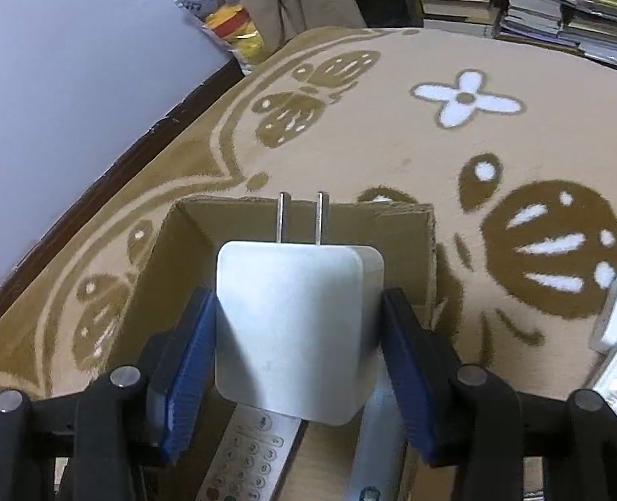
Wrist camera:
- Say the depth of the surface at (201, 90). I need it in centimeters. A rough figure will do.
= 121
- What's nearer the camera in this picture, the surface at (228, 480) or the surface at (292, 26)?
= surface at (228, 480)
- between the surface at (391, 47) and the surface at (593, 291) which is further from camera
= surface at (391, 47)
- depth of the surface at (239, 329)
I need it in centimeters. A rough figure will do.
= 11
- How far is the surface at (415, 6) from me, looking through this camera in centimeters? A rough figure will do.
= 95
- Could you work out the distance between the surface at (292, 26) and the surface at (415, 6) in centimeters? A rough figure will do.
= 36
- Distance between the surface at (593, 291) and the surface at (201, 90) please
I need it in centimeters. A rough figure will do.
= 124
